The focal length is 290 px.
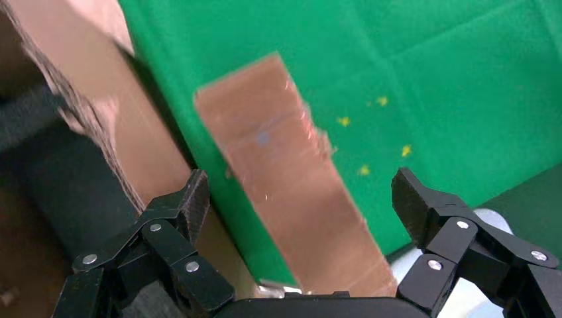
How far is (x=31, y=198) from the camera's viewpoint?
370mm

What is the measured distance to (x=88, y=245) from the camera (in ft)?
1.279

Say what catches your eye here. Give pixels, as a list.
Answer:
- taped cardboard box [291, 179]
- carton [100, 79]
